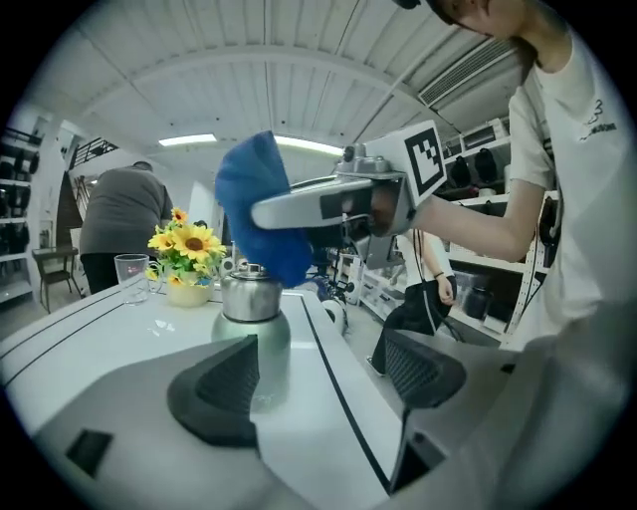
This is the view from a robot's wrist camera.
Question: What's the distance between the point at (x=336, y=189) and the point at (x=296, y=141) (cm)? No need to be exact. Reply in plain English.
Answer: Best guess: 260cm.

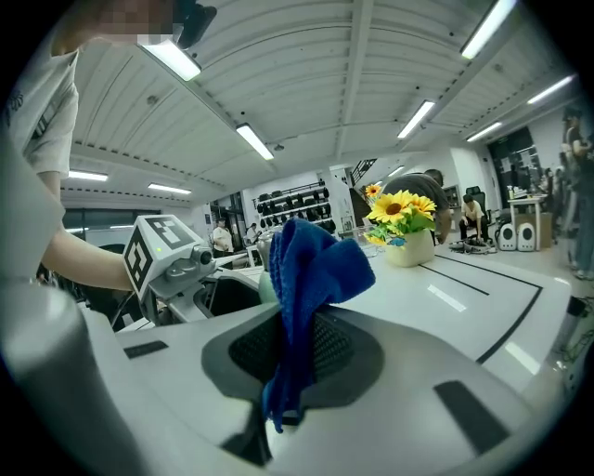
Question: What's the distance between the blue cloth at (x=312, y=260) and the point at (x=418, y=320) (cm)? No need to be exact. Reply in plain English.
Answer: Best guess: 17cm.

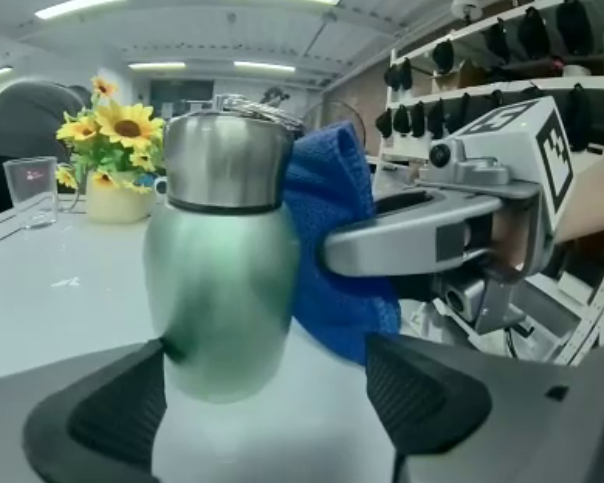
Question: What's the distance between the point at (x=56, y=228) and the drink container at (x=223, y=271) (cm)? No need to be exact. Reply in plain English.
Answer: Best guess: 35cm.

